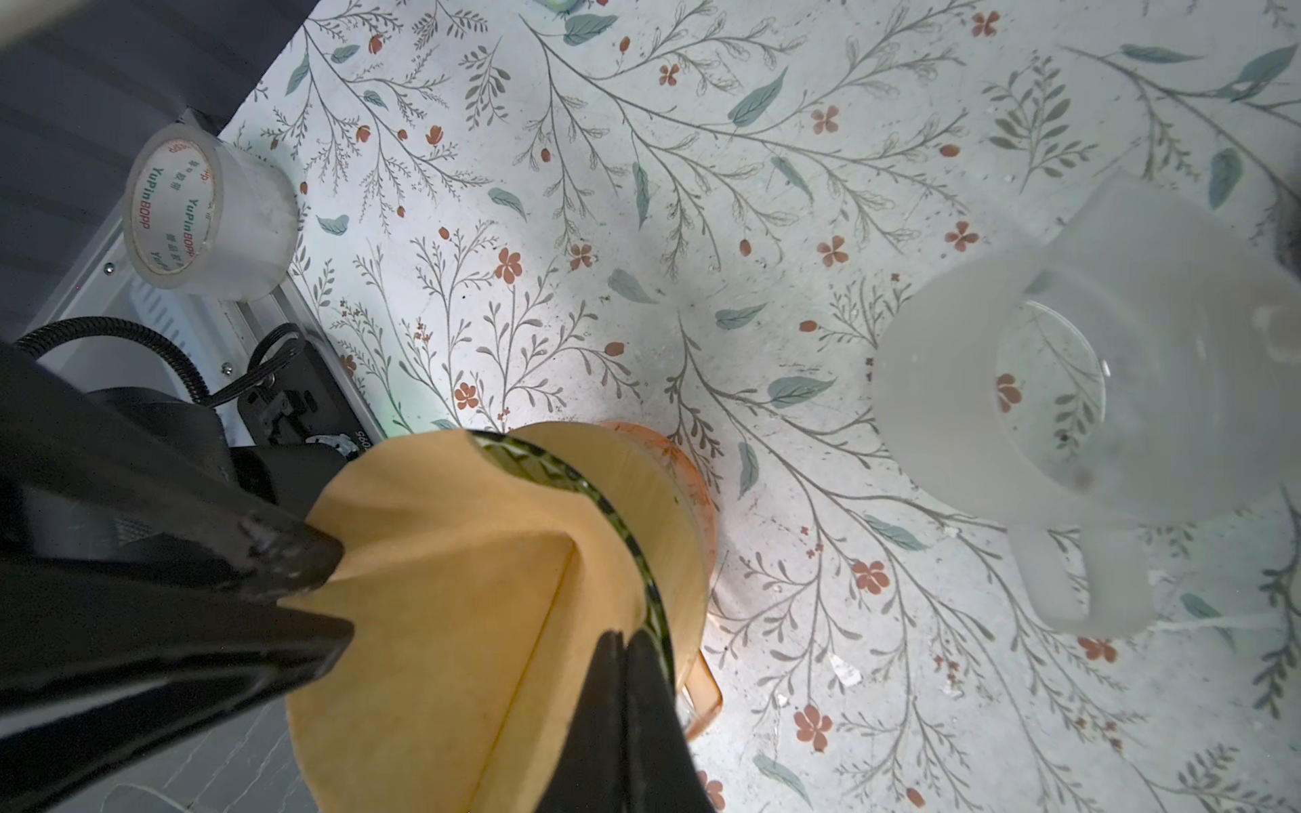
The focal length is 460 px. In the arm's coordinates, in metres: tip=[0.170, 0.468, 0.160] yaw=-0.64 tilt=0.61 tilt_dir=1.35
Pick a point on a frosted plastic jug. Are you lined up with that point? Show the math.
Frosted plastic jug: at (1086, 391)
Where the gripper would land if lowered vertically: (667, 583)
Error right in the image ≈ 0.167 m
Error up in the image ≈ 0.061 m
Image right, in the arm's axes = (cos(yaw), sin(yaw)) = (cos(-0.64), sin(-0.64)) = (0.802, -0.597)
Image up, in the arm's axes = (-sin(yaw), cos(yaw)) = (0.597, 0.802)
Move = error right × image right + error up × image up = 0.167 × (0.802, -0.597) + 0.061 × (0.597, 0.802) = (0.170, -0.051) m
Goal = tip + move = (0.170, 0.468) + (0.170, -0.051) = (0.340, 0.417) m
Distance to move = √(0.170² + (-0.051)²) = 0.177 m
Lined up (within 0.02 m)? 0.177 ≥ 0.02, so no
